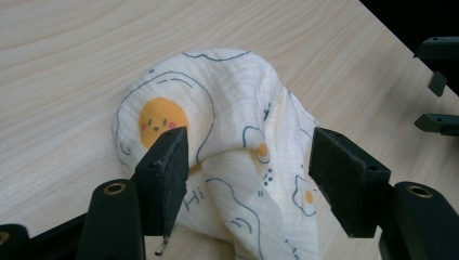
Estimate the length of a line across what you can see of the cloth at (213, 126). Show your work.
Actual span ≈ 12.2 cm
Endpoints: (211, 49), (216, 237)
Span in the image = √((216 − 211)² + (237 − 49)²) = 188 px
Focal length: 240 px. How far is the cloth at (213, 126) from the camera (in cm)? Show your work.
Depth = focal length × actual span ÷ span in the image = 240 × 12.2 ÷ 188 = 15.6 cm
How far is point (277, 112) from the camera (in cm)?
18.5
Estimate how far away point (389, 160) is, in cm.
24.1
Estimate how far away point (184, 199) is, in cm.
14.8
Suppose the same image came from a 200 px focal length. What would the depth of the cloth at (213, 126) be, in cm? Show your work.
Depth = focal length × actual span ÷ span in the image = 200 × 12.2 ÷ 188 = 13.0 cm
